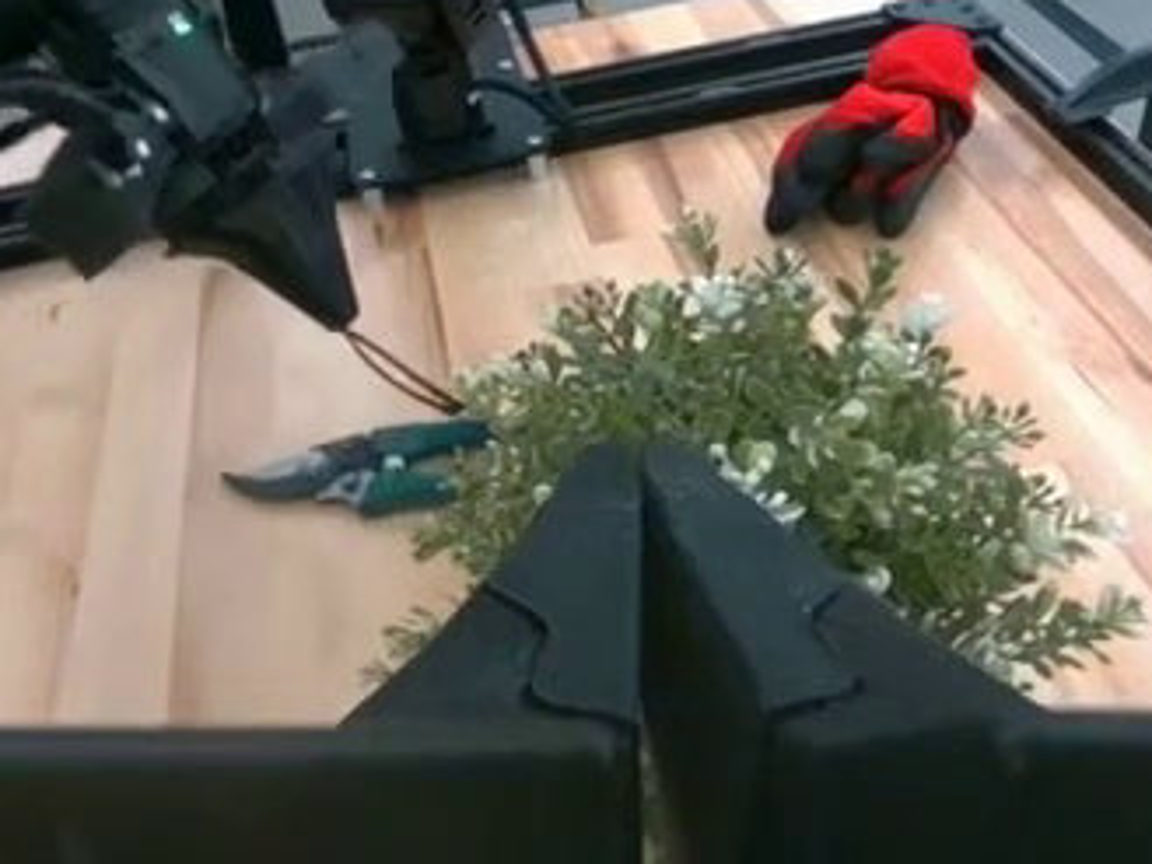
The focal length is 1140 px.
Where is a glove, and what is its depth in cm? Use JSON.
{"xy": [863, 155], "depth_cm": 61.9}
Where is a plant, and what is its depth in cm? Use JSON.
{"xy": [831, 414], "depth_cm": 25.2}
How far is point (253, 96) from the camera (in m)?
0.451
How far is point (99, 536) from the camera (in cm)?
53.9
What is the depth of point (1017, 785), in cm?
3.9
